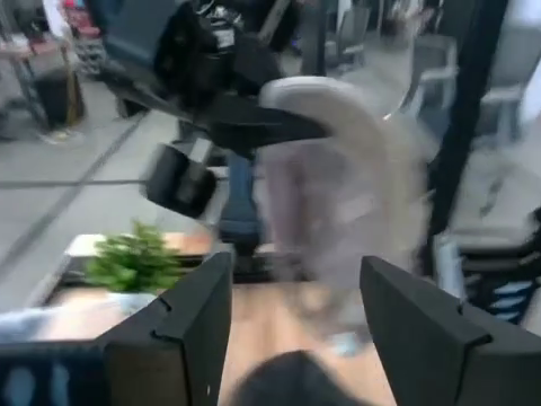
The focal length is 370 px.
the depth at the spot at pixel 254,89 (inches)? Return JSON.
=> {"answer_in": 10.5}
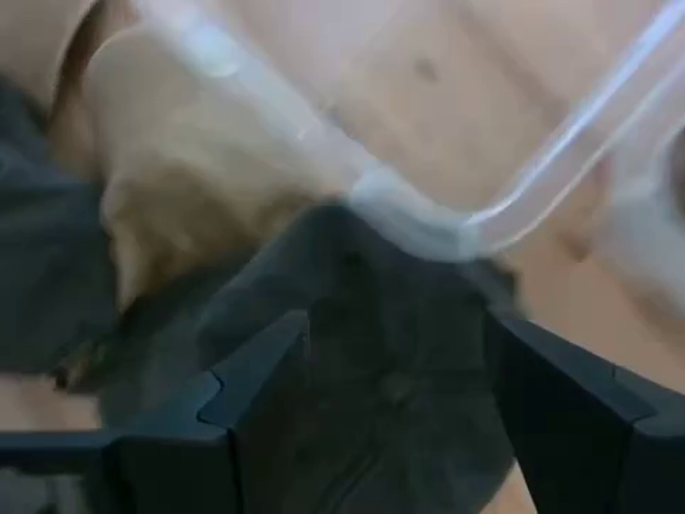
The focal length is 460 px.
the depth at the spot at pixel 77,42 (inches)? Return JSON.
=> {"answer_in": 14.1}
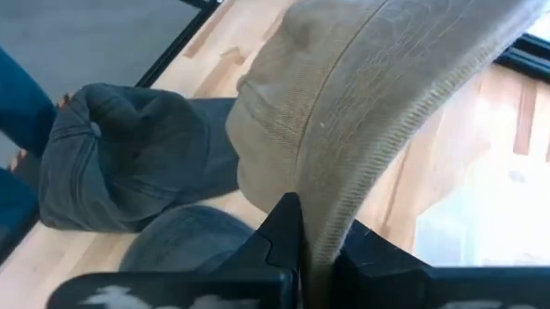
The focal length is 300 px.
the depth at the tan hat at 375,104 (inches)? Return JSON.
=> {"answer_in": 2.9}
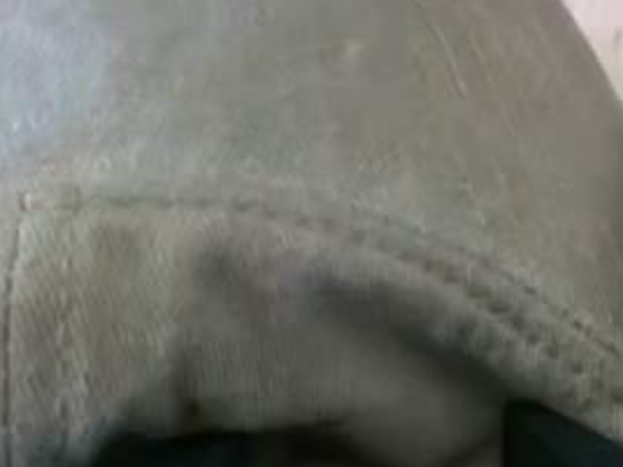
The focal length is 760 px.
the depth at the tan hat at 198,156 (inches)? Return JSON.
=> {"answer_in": 3.5}
